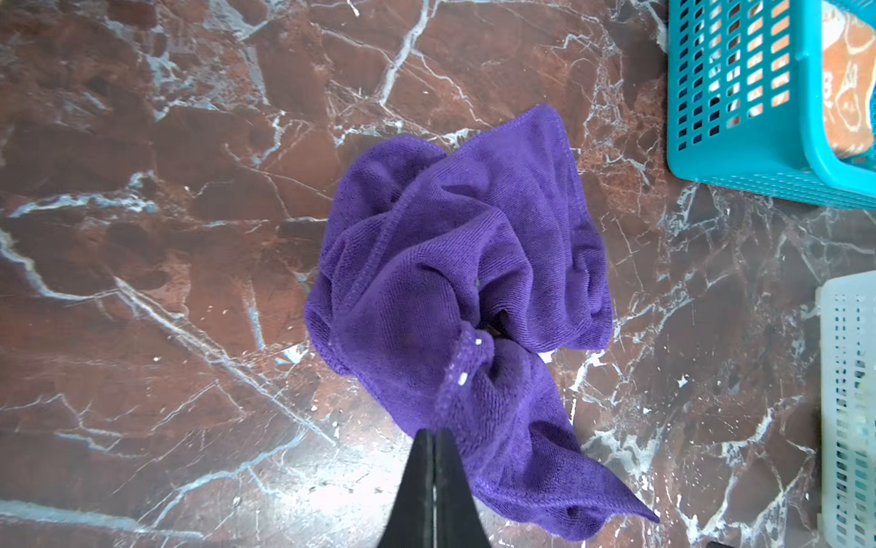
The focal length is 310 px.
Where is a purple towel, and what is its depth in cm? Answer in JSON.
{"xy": [451, 265], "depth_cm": 14.6}
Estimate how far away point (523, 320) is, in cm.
18.2
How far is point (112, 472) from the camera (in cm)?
15.3
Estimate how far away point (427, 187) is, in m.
0.170
